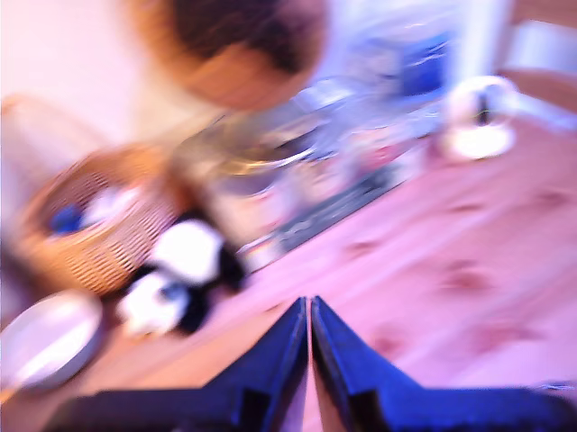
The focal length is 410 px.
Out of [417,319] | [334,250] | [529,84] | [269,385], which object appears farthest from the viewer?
[529,84]

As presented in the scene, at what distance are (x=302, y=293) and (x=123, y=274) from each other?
0.235 m

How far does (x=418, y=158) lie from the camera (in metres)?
0.666

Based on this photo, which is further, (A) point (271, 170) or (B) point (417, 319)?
(A) point (271, 170)

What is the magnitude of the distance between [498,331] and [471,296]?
1.93 inches

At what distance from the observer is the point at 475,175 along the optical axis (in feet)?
2.026

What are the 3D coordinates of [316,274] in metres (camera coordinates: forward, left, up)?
(0.524, -0.028, -0.070)

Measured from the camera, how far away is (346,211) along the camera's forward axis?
1.894 feet

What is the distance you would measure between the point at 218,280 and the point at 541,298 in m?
0.375

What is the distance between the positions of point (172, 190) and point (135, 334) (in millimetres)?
189

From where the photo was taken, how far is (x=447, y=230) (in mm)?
544

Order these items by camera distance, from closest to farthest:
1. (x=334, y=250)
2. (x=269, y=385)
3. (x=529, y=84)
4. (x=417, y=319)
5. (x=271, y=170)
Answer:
(x=269, y=385), (x=417, y=319), (x=271, y=170), (x=334, y=250), (x=529, y=84)

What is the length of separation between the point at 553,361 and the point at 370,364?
399 millimetres

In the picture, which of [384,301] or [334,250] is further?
[334,250]

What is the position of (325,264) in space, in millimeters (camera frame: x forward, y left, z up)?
(535, -40, -57)

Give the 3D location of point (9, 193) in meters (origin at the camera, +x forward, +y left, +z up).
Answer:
(0.579, 0.403, 0.040)

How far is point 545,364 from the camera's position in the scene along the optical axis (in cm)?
39.3

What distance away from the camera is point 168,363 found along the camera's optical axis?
463mm

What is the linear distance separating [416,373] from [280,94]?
0.346 m

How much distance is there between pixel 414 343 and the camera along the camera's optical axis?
432mm

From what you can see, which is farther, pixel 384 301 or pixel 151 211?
pixel 151 211

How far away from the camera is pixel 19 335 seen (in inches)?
20.15

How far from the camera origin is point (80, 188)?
0.582 metres
